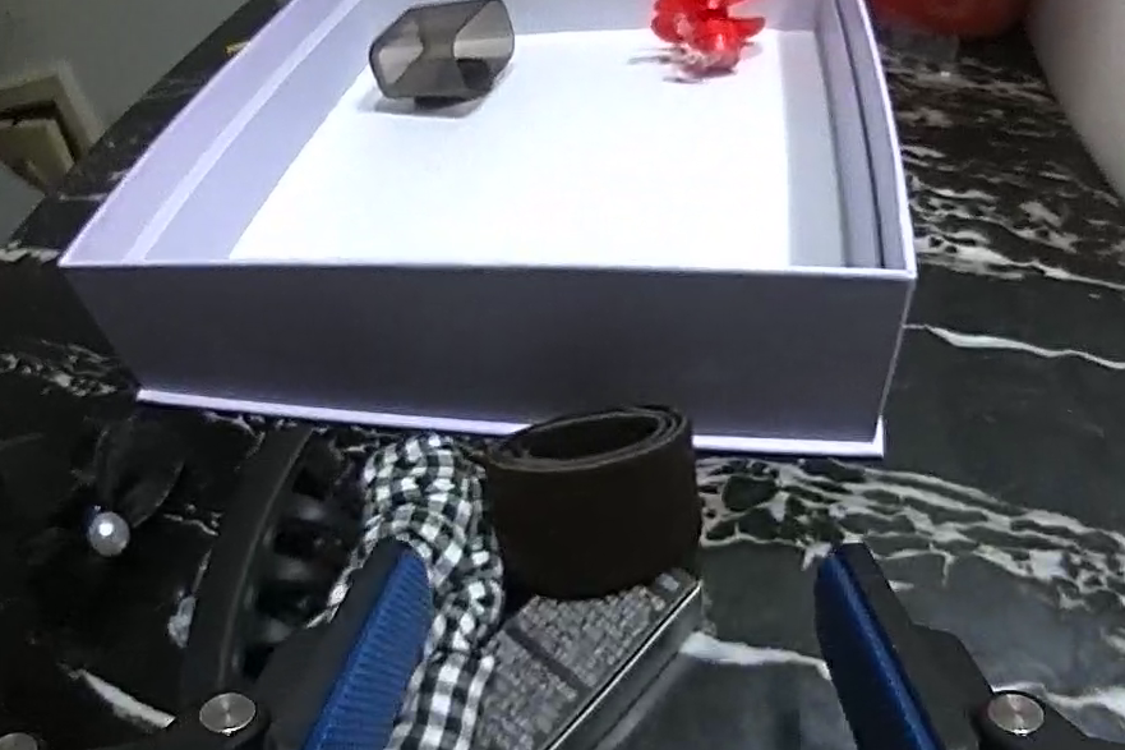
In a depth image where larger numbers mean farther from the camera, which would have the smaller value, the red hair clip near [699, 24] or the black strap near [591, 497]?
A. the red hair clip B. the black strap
B.
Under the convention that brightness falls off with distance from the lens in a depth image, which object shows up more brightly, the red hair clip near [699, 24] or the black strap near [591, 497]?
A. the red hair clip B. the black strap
B.
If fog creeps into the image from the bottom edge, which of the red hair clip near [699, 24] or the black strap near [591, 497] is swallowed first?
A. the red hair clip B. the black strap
B.
